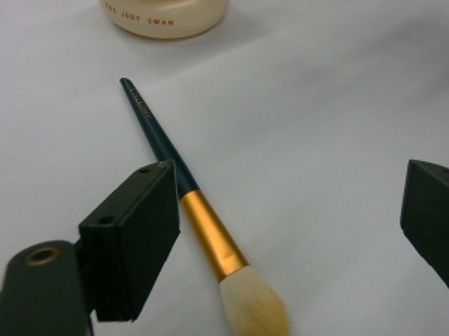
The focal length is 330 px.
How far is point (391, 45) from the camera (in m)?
0.28
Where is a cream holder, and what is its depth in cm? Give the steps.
Location: (158, 18)
Edges: (103, 8), (225, 8)
Size in pixels = 225 - 103 = 122 px
Physical size ≈ 9.1 cm
Distance = focal length × physical size / size in pixels = 330 × 9.1 / 122 = 24.6 cm
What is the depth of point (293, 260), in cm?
15.7
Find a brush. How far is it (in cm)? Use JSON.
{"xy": [252, 303], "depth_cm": 13.2}
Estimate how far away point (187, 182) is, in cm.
16.8
